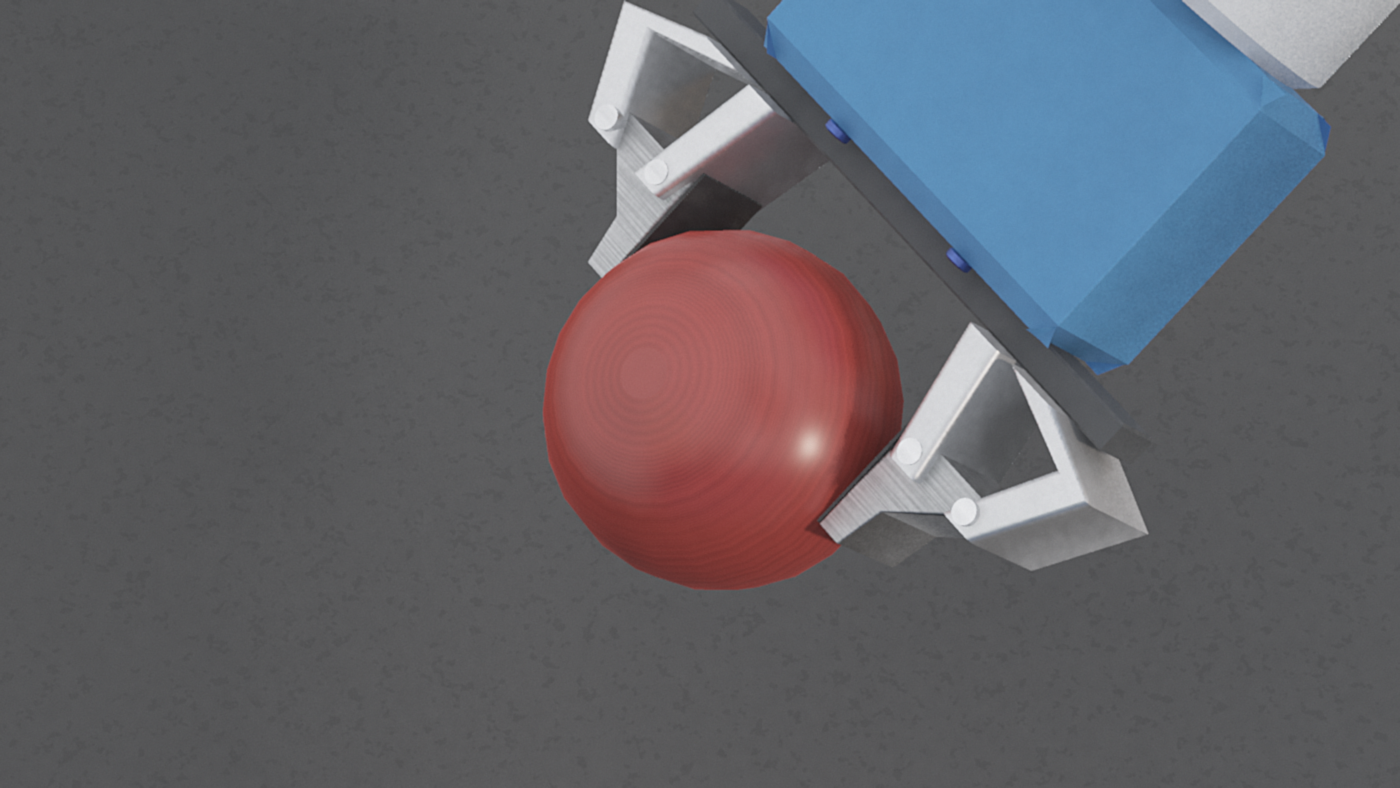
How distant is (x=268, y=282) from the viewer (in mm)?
1064

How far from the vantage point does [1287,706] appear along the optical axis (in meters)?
1.003

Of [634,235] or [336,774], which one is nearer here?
[634,235]

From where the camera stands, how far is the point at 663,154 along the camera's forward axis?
3.038 feet

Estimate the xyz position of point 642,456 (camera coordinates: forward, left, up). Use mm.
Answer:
(894, 10, -10)

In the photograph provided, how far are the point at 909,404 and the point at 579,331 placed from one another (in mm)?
151

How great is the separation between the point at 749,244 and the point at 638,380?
0.032 metres

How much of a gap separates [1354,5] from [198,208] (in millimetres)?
285

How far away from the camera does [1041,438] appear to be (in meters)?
1.041

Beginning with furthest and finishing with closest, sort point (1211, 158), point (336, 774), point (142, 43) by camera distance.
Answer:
point (142, 43) > point (336, 774) > point (1211, 158)

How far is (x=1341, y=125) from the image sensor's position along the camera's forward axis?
1.088 m

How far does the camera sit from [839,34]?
35.97 inches

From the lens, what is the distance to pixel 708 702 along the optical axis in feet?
3.295

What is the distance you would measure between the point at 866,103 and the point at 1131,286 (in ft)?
0.187

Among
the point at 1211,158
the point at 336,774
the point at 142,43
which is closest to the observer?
the point at 1211,158

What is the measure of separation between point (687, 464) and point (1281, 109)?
0.114m

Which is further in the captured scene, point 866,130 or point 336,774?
point 336,774

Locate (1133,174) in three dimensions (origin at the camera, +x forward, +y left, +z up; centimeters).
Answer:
(88.2, -7.1, 3.6)

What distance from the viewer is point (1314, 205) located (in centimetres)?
107.5

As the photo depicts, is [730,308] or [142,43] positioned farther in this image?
[142,43]

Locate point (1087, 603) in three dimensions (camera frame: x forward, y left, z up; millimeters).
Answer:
(1017, -73, -40)

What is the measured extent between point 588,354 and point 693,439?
26 millimetres

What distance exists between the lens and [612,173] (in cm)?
108.1
